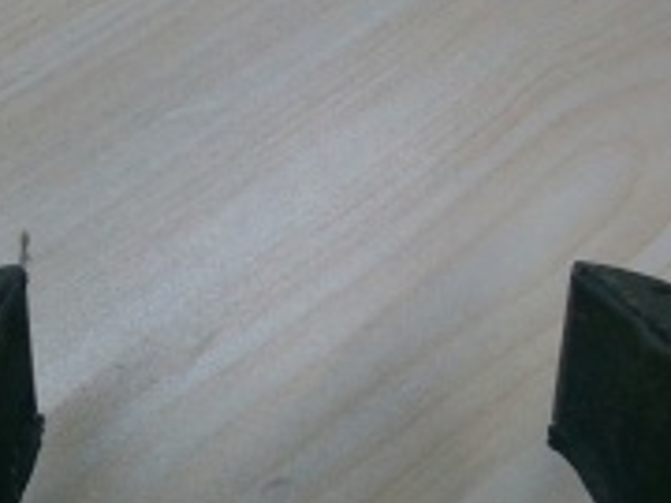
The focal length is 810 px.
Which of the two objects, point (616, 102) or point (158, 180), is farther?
point (616, 102)

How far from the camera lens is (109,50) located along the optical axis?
142mm

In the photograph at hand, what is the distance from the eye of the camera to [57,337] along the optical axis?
0.12 m

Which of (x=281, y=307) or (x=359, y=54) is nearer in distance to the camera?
(x=281, y=307)

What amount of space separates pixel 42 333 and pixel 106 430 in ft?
0.06

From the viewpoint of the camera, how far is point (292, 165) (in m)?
0.14

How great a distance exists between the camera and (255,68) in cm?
14.5

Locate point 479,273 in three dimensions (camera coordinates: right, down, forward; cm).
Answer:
(2.3, 0.4, 13.4)

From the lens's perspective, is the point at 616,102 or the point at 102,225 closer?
the point at 102,225

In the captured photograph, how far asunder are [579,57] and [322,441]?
0.288 ft

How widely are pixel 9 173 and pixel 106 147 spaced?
0.65 inches

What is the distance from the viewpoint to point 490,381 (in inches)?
5.00

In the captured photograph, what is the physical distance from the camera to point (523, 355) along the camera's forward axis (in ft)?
0.42

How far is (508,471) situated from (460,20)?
0.274ft

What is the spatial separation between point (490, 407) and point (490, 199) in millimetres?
36

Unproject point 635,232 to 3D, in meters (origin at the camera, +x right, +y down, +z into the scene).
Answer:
(0.049, -0.003, 0.142)

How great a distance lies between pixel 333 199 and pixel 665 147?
0.199ft

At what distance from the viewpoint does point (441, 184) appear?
0.14 metres

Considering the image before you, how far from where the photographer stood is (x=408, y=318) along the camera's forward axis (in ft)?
0.42

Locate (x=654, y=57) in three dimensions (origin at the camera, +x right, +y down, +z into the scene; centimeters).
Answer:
(5.9, -3.6, 15.9)

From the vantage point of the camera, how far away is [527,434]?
0.408ft
